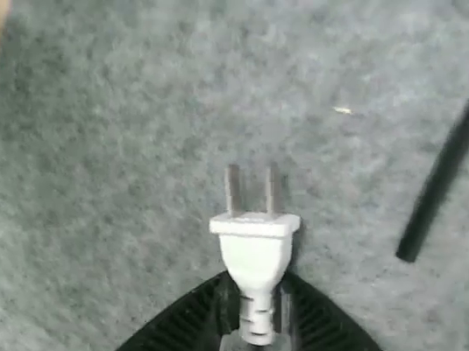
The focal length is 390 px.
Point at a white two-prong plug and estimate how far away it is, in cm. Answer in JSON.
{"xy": [255, 240], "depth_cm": 10.9}
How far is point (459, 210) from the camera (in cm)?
10.7
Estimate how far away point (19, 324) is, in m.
0.162
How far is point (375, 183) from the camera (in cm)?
11.0
